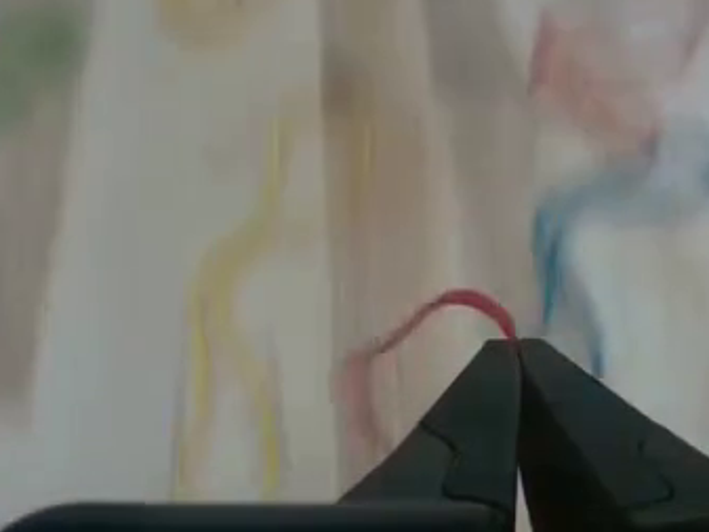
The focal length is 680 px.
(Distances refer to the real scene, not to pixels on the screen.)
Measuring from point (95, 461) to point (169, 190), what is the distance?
0.313 ft

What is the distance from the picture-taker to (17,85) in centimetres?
27.7

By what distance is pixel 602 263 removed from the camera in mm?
240

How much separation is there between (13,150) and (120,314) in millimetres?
80

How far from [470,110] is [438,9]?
6.0cm

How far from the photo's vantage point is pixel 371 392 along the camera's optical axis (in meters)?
0.218

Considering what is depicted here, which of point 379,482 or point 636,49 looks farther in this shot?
point 636,49

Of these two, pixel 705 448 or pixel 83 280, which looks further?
pixel 83 280

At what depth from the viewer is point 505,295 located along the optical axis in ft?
0.768

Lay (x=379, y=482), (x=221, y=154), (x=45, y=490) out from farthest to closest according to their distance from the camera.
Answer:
(x=221, y=154), (x=45, y=490), (x=379, y=482)

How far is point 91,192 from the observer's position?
25.4 centimetres

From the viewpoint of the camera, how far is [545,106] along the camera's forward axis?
27.7 centimetres

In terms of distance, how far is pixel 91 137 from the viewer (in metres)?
0.265

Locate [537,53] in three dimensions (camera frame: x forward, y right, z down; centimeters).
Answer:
(29.2, 8.1, -9.4)

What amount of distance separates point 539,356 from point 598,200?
0.576 ft

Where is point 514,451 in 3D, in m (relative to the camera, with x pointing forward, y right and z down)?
(0.069, 0.017, 0.019)

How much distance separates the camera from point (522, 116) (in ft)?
0.899
